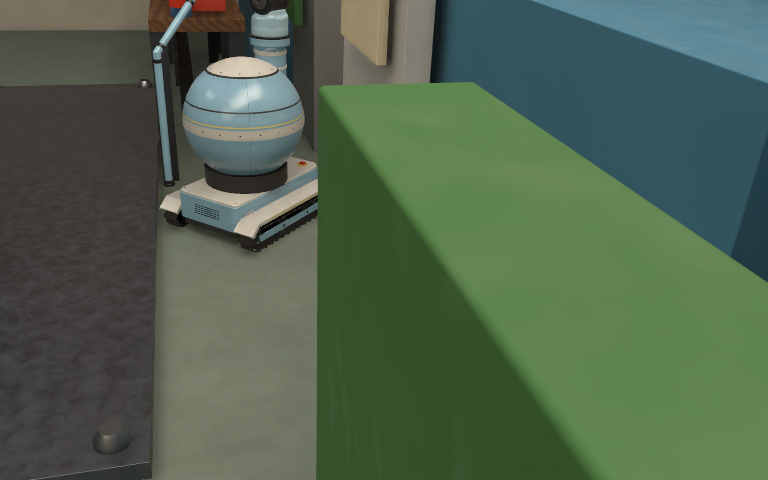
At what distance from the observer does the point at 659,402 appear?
8.5cm

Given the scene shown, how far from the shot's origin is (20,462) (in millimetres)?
1883

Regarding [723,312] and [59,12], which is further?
[59,12]

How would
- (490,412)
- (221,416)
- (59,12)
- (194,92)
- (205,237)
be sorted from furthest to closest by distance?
(59,12), (205,237), (194,92), (221,416), (490,412)

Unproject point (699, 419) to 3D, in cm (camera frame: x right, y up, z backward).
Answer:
(3.6, -2.1, -8.2)

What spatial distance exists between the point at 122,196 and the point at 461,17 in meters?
2.703

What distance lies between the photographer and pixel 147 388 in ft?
7.141

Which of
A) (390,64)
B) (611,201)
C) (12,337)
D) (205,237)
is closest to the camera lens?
(611,201)

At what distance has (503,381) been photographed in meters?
0.095

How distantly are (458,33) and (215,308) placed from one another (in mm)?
1830

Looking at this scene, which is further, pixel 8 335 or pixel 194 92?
pixel 194 92

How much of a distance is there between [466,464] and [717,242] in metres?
0.579

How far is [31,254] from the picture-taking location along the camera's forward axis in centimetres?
289.2

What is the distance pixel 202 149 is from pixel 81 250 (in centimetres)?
65.0

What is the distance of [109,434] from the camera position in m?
1.921

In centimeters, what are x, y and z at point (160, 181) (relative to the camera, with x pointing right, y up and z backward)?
(-119.1, 31.2, -379.1)

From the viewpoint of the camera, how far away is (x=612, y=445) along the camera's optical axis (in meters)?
0.078

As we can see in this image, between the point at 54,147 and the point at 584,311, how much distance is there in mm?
4367

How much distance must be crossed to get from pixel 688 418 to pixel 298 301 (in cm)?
273.0

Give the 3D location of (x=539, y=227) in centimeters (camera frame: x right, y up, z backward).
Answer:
(2.8, 0.2, -12.7)

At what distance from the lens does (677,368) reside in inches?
3.58

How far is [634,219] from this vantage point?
13.2cm

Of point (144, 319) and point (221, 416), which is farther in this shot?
point (144, 319)
